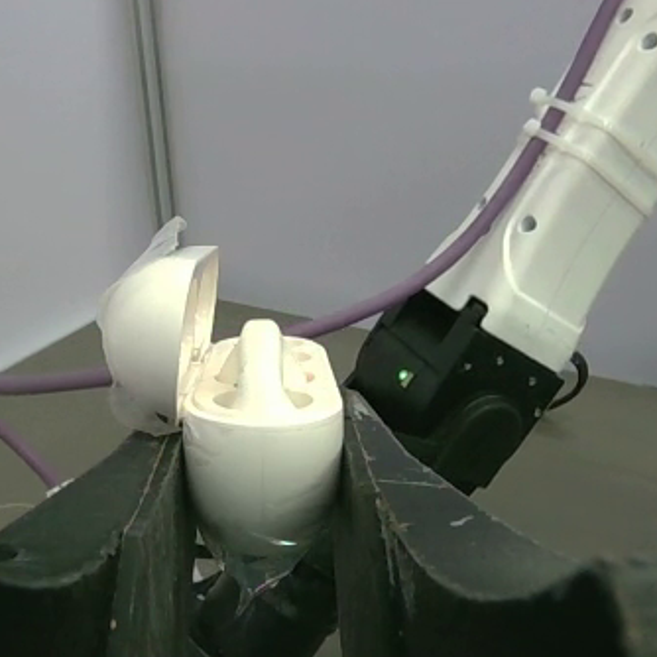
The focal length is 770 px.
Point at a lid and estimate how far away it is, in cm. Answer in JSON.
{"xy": [160, 309], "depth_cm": 10.9}
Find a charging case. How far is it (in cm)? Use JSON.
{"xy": [252, 398], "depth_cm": 10.9}
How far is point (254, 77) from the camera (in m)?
0.950
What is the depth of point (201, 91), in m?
0.999
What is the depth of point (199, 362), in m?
0.121
